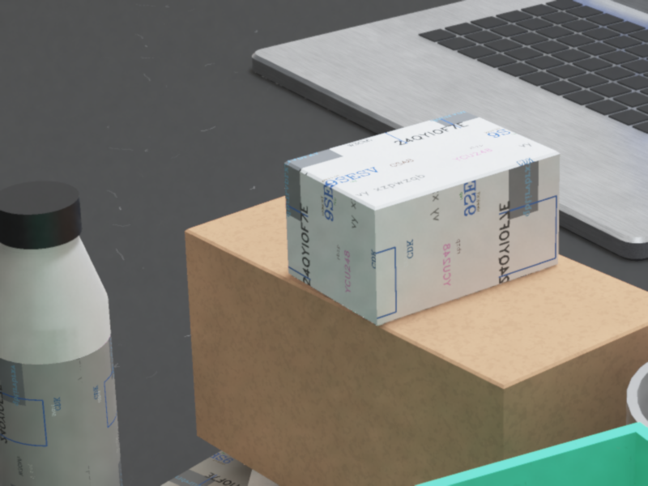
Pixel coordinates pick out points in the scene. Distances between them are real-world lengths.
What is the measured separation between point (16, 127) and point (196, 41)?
16.5 centimetres

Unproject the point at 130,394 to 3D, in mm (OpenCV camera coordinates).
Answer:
(-80, 63, 899)

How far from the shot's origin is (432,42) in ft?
4.140

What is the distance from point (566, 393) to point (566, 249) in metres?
0.349

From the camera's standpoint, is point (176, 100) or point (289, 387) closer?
point (289, 387)

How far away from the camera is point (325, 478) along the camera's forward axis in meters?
0.746

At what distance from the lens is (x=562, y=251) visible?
1.018m

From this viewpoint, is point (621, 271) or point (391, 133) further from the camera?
point (621, 271)

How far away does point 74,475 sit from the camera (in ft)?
2.537

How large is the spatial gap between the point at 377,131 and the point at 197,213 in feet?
0.436

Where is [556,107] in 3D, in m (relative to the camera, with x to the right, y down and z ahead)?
(0.124, -0.072, 1.159)

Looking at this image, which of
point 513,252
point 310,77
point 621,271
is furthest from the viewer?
point 310,77

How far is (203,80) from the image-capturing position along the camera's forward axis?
124.9 cm

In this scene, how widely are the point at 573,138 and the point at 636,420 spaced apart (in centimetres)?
49.4

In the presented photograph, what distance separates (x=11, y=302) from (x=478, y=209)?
0.167 metres

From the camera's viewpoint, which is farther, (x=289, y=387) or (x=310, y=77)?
(x=310, y=77)

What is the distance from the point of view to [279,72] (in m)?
1.230

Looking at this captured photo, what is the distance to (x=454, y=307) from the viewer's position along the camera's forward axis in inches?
27.82

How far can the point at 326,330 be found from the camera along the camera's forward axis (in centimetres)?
72.0

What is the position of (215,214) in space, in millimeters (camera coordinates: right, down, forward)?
(-54, -14, 1070)

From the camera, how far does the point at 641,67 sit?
120.9 centimetres

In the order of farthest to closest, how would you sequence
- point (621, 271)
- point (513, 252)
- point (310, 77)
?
point (310, 77), point (621, 271), point (513, 252)
